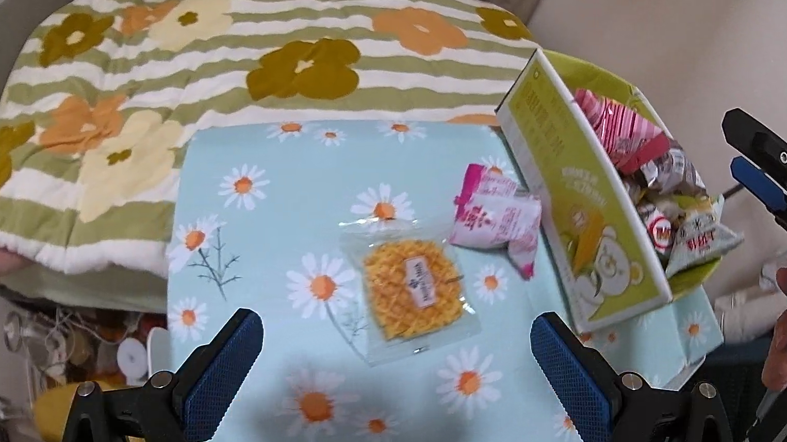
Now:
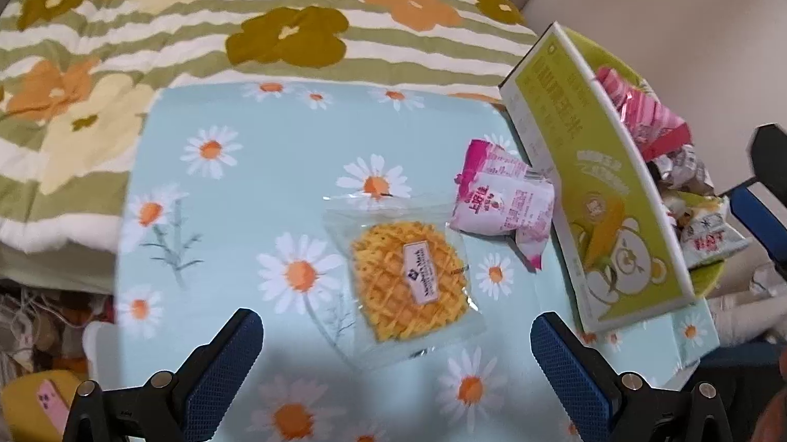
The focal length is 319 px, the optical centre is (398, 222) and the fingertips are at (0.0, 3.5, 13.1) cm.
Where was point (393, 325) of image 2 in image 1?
[398, 326]
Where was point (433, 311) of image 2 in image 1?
[432, 314]
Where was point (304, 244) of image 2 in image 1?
[325, 261]
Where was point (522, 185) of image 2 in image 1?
[512, 202]
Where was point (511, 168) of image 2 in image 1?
[503, 188]
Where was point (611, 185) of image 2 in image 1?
[591, 197]
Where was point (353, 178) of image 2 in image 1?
[364, 205]
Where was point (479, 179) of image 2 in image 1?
[474, 199]
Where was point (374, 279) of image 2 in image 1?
[381, 289]
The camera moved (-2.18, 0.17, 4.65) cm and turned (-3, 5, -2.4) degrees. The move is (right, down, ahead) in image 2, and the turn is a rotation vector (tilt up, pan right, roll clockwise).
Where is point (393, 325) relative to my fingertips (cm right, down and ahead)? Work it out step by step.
Match in image 1: (398, 326)
Lens distortion: small
Without the rotation = (398, 326) rotated by (3, -5, 2.4) degrees = (366, 308)
Parallax in x = 366 - 393 = -27 px
Pixels from centre = 366 - 398 = -32 px
Depth = (focal length × move right - pixels from centre × move ahead) / parallax = (319 × (-2.18) - (-32) × 4.65) / (-27) = (-695.42 - (-148.8)) / (-27) = -546.62 / (-27) = 20.2 cm
Right of the camera ≈ -0.3 cm
Down from the camera ≈ 6.8 cm
From the fingertips = (right, down, depth) - fingertips = (-0.3, 6.8, 20.2) - (0.0, 3.5, 13.1) = (-0.3, 3.3, 7.1) cm
Between the fingers? no
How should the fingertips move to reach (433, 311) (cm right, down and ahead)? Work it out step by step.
Match in image 1: (432, 314)
Lens distortion: small
Without the rotation = (432, 314) rotated by (3, -5, 2.4) degrees = (400, 296)
Parallax in x = 400 - 433 = -33 px
Pixels from centre = 400 - 398 = 2 px
Depth = (focal length × move right - pixels from centre × move ahead) / parallax = (319 × (-2.18) - 2 × 4.65) / (-33) = (-695.42 - 9.3) / (-33) = -704.72 / (-33) = 21.4 cm
Right of the camera ≈ 2.4 cm
Down from the camera ≈ 6.1 cm
From the fingertips = (right, down, depth) - fingertips = (2.4, 6.1, 21.4) - (0.0, 3.5, 13.1) = (2.4, 2.6, 8.3) cm
Between the fingers? no
